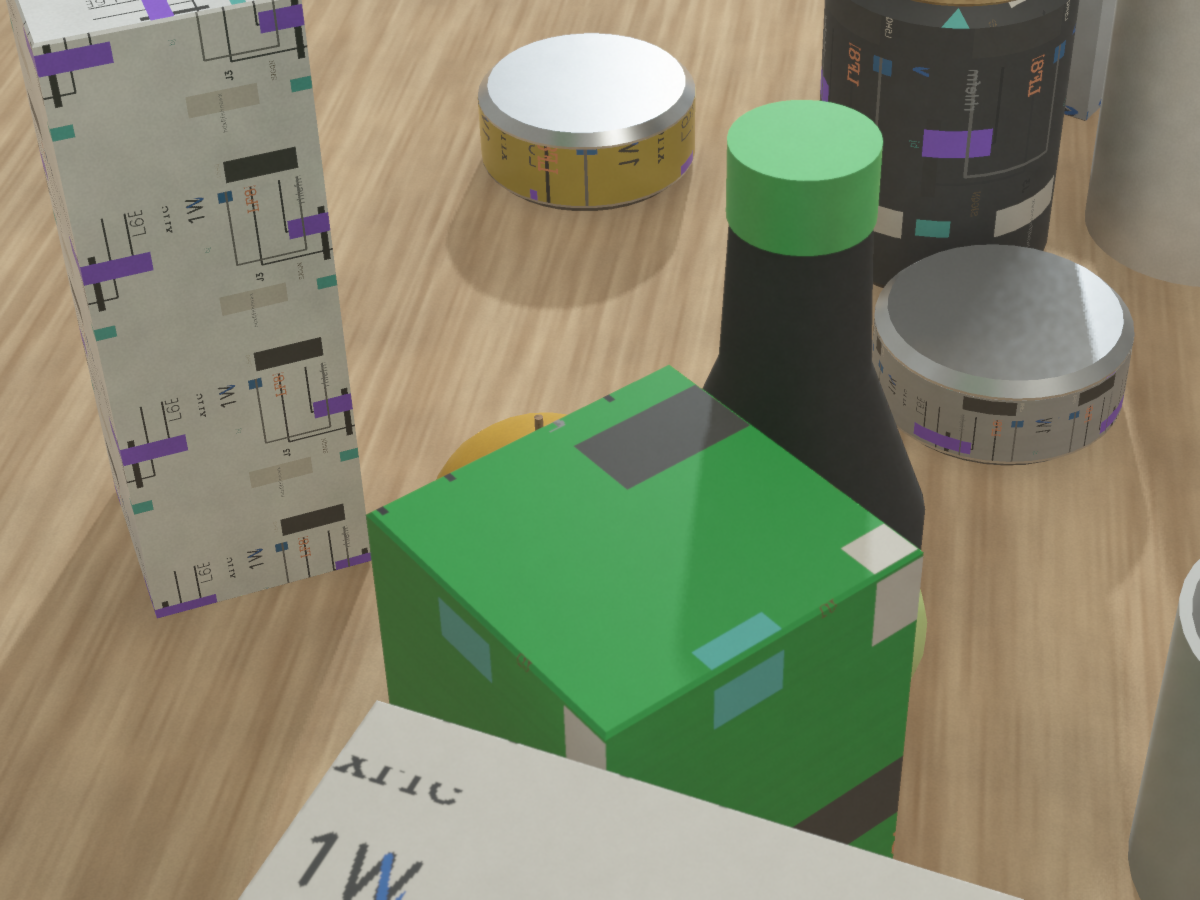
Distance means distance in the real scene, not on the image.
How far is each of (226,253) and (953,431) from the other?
0.246m

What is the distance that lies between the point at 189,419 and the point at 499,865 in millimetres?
328

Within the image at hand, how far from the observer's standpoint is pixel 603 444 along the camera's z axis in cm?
39.0

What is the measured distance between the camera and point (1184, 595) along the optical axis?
507mm

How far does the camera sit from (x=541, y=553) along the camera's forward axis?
367mm

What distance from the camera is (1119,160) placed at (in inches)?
29.69

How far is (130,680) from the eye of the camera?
2.033ft

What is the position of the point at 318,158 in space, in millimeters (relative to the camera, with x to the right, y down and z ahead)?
(-76, -78, 563)

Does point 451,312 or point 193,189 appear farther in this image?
point 451,312

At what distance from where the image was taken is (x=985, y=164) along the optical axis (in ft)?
2.358

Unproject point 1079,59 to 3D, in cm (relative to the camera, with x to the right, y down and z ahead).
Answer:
(19.1, -15.6, 83.7)

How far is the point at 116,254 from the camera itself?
21.98 inches

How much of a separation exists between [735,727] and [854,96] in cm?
40.6

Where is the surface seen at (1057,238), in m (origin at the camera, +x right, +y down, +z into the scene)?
(0.172, -0.079, 0.787)

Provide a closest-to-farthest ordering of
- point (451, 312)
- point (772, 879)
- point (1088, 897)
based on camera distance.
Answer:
point (772, 879), point (1088, 897), point (451, 312)

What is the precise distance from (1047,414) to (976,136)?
105 millimetres

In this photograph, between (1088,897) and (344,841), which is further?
(1088,897)

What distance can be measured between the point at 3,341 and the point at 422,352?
0.498 ft

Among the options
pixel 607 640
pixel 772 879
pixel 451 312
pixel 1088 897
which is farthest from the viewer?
pixel 451 312

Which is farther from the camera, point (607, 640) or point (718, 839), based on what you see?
point (607, 640)

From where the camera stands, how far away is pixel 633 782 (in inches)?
12.07

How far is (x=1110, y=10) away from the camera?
2.716ft

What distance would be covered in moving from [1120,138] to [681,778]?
463 mm
